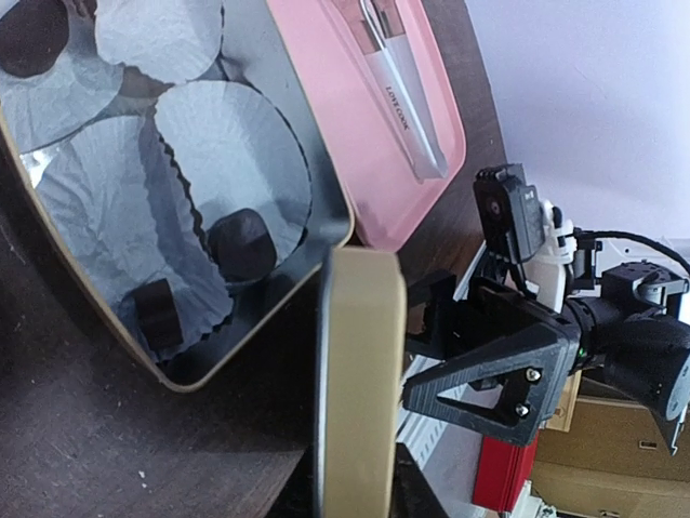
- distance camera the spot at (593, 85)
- 44.9 centimetres
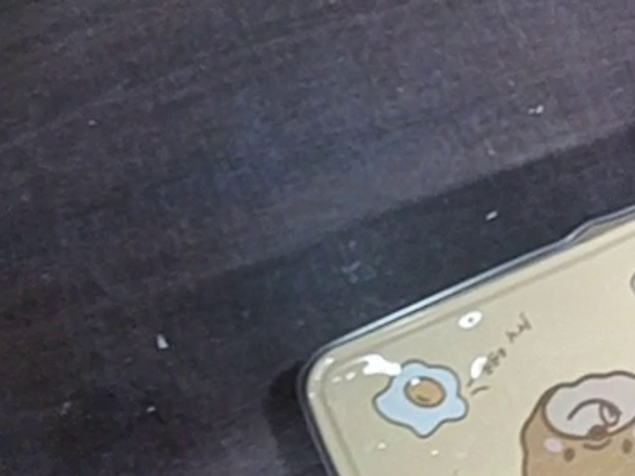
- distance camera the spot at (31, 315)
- 18.8 centimetres
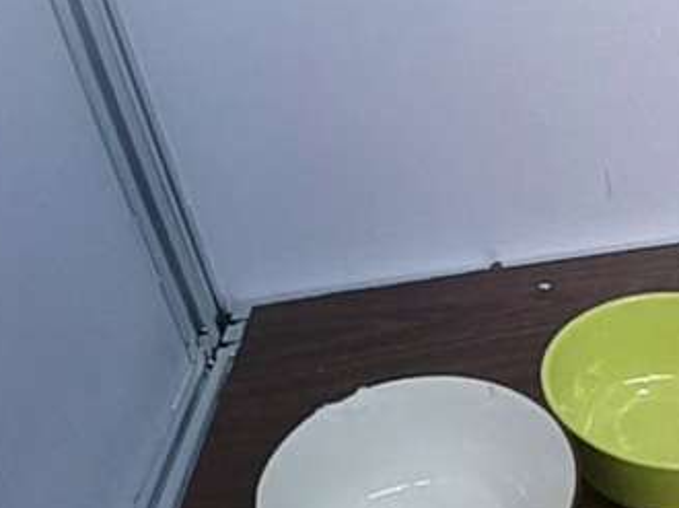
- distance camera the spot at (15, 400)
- 30.7 centimetres
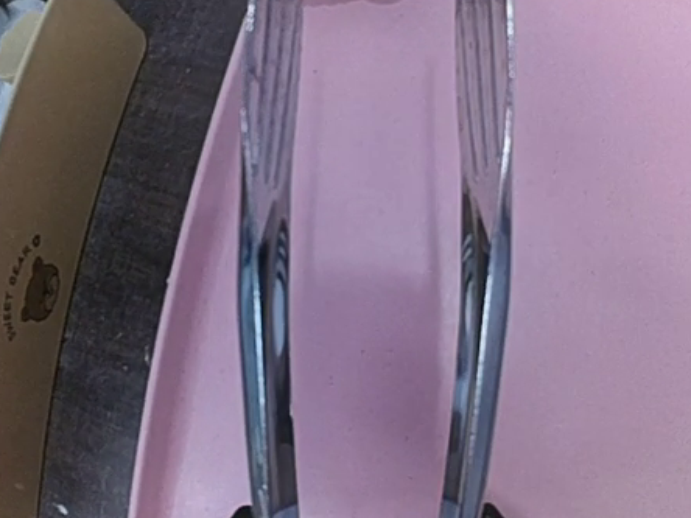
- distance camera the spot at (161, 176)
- 15.5 centimetres
